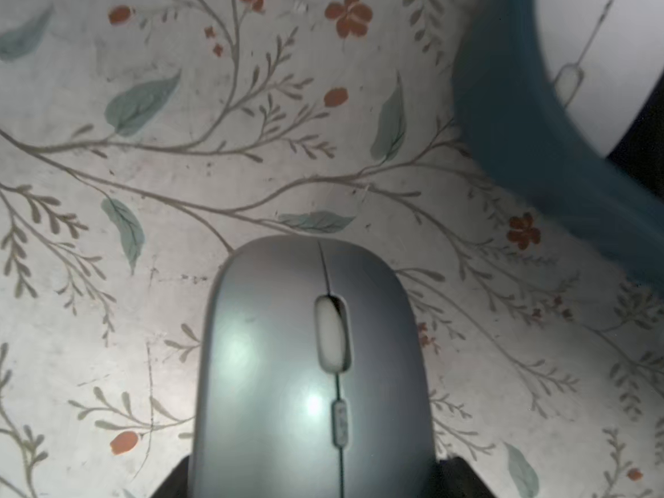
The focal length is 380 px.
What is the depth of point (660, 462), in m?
0.166
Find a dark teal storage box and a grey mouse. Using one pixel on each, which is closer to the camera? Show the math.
Dark teal storage box: at (529, 146), depth ≈ 10.4 cm
Grey mouse: at (312, 468), depth ≈ 7.8 cm
Compare the depths: 7.8 < 10.4
Answer: grey mouse
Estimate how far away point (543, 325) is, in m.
0.158
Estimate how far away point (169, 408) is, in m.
0.147
